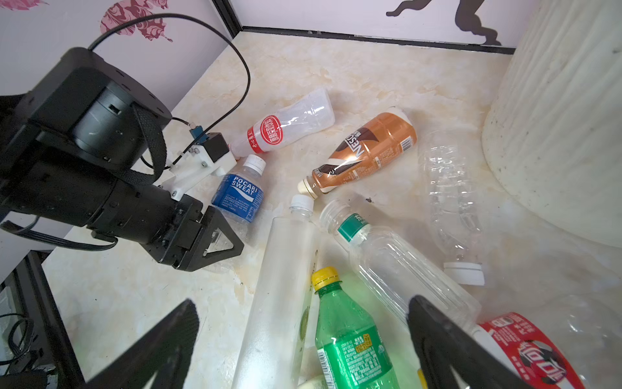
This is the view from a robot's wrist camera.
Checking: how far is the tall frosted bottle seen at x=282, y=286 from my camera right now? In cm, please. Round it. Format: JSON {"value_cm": 23}
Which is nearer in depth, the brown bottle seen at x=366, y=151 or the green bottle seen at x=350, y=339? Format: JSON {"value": "green bottle"}
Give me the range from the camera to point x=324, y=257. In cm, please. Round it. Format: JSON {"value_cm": 28}
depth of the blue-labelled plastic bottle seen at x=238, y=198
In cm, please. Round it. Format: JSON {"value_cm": 29}
